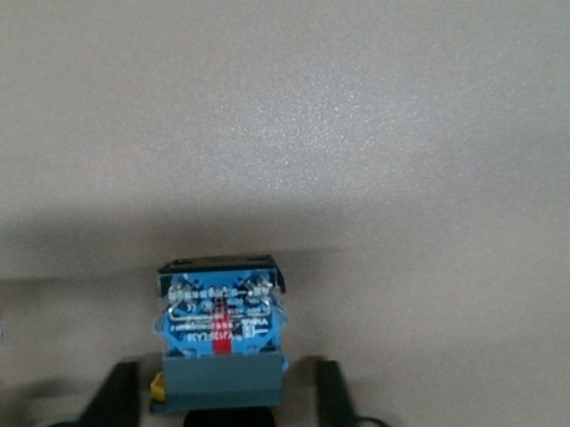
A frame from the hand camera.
(1) So how far away from us is pixel 507,99 in this picture? (in meters)
Solution: 0.170
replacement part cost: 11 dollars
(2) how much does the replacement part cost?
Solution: the replacement part costs 11 dollars.
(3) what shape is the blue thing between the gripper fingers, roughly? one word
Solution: boxy
(4) At what distance from the camera does the spot at 218,329 appear? (in meters)
Solution: 0.137
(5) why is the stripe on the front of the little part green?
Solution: it's actually red, not green
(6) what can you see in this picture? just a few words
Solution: a small electrical-looking part, gripper fingers, plain surface
(7) How far is the spot at 218,329 from pixel 247,280? (in meters)
Solution: 0.016
